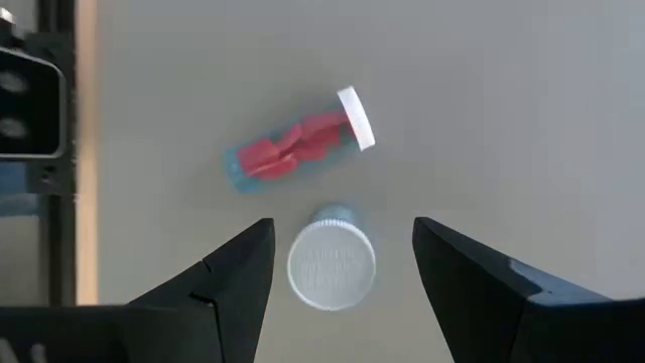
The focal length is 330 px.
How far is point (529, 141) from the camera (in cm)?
14.6
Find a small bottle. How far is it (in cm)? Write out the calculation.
Position in the image: (303, 146)
Endpoints: (231, 180), (365, 113)
Apparent size = √((365 − 231)² + (180 − 113)²) = 150 px
True size ≈ 6.5 cm
Distance from the camera = focal length × true size ÷ apparent size = 330 × 6.5 ÷ 150 = 14.3 cm
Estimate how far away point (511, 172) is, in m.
0.147
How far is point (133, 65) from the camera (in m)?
0.154
